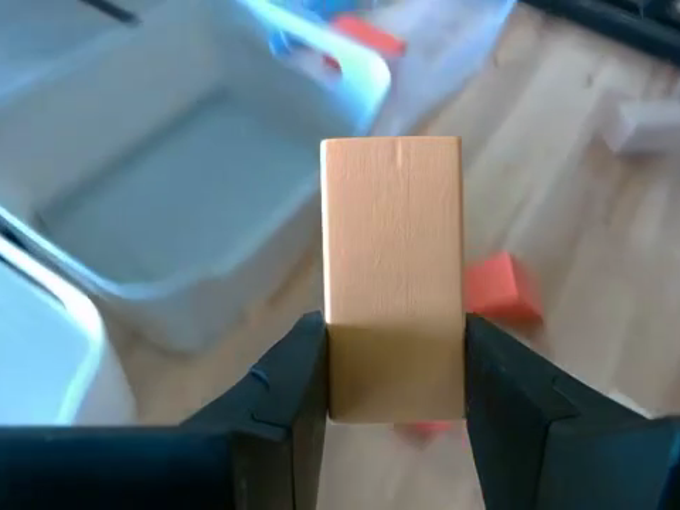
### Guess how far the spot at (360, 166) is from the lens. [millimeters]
Around 98 mm.

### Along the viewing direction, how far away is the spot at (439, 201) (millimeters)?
Around 96 mm.

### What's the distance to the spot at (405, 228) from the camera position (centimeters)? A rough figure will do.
Around 10 cm.

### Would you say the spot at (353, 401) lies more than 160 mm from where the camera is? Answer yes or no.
No.

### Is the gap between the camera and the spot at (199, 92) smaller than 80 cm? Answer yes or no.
Yes.

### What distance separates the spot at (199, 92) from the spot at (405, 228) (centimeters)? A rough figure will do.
Around 28 cm.

